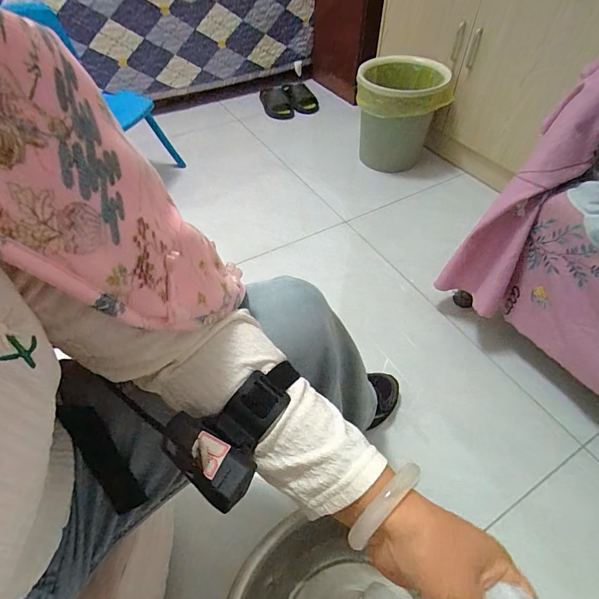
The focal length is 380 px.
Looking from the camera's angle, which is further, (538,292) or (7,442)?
(538,292)

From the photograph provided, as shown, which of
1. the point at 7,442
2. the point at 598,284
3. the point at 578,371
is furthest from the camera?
the point at 578,371

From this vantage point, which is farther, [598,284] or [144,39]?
[144,39]

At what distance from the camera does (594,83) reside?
683 mm

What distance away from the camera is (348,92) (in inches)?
71.33

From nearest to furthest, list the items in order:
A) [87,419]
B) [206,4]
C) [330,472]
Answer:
[330,472] < [87,419] < [206,4]

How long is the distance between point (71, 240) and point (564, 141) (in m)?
0.840

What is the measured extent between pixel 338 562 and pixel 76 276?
2.219 feet

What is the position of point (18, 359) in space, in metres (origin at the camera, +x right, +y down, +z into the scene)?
(-0.137, 0.030, 0.185)

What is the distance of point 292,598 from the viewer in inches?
23.96

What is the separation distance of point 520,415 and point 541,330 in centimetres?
19.5

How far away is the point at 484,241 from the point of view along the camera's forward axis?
863 mm

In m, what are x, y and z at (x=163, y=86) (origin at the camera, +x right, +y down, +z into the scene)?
(-0.611, -0.956, 1.698)

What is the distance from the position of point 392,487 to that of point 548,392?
30.88 inches

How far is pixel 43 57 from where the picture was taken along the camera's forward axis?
146mm

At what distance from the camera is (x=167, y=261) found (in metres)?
0.230

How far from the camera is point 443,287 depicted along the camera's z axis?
3.249ft

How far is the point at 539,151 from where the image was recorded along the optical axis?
0.737m

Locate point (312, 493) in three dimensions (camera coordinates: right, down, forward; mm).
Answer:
(9, 142, 277)

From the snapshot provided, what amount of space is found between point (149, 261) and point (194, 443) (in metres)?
0.134

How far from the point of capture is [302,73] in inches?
79.04

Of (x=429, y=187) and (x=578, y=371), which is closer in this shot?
(x=578, y=371)

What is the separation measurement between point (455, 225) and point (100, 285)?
1249 millimetres
